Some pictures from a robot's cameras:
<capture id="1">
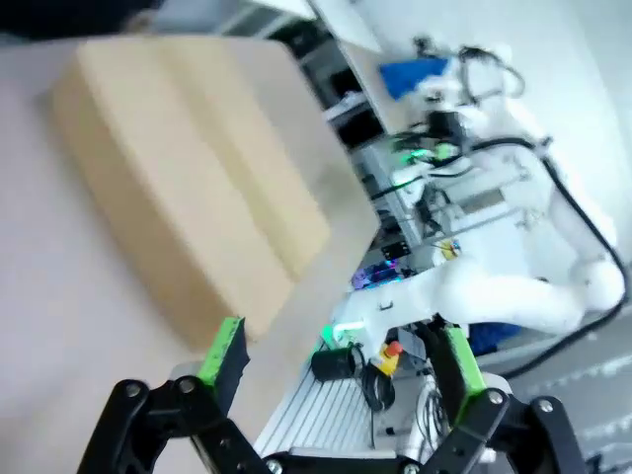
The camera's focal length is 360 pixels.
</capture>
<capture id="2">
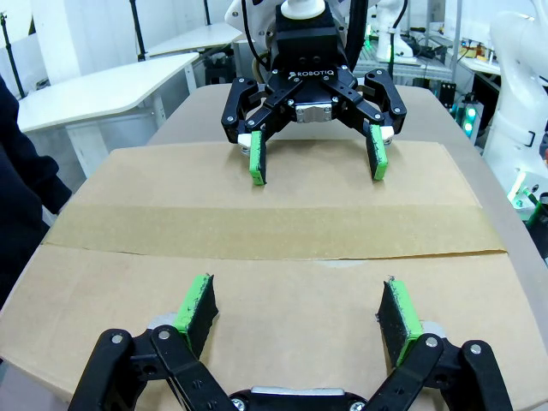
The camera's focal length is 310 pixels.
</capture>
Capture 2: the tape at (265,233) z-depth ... 19.4 cm
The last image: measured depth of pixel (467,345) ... 8.4 cm
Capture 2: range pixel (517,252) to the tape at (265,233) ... 30.6 cm
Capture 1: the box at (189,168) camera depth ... 35.0 cm
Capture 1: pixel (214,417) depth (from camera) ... 8.4 cm
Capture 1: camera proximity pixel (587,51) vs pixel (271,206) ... Pixel (271,206)
